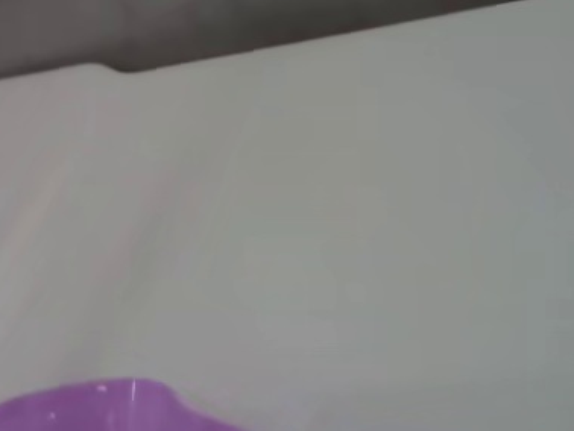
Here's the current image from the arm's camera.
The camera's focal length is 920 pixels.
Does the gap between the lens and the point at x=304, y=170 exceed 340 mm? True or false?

true

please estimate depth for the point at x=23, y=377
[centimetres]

45.5 cm

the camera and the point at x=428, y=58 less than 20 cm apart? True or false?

false

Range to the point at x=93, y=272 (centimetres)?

50.0 cm

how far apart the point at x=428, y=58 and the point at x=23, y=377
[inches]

11.1 in

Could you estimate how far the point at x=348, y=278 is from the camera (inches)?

16.5 in

